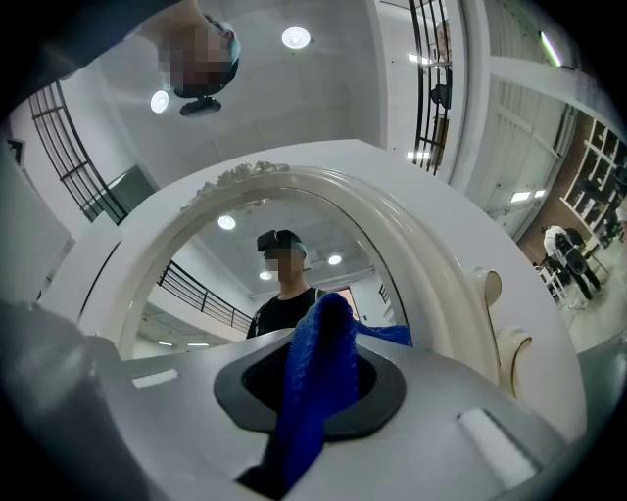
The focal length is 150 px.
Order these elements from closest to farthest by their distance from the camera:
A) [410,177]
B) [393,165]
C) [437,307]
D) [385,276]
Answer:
1. [437,307]
2. [385,276]
3. [410,177]
4. [393,165]

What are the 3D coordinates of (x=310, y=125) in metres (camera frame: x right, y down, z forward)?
(-0.065, -3.112, 2.947)

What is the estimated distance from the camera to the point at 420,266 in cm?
10.7

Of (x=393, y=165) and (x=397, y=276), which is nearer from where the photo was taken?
(x=397, y=276)

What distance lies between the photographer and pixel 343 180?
0.668ft

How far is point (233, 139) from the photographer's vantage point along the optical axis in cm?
282.8

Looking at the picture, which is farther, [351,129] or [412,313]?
[351,129]

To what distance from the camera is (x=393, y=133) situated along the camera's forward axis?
9.999ft

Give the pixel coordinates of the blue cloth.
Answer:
(314, 390)

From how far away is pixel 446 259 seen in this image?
9.7 centimetres

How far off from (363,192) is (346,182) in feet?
0.127

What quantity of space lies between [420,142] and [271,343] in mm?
3548

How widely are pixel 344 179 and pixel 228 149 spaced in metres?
4.308

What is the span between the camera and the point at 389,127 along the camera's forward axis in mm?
2902

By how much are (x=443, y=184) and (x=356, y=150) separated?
1.196 ft

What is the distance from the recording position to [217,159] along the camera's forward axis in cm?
308.1

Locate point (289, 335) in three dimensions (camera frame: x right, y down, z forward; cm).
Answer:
(-1.6, 5.8, 9.6)

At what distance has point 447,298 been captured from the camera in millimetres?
85
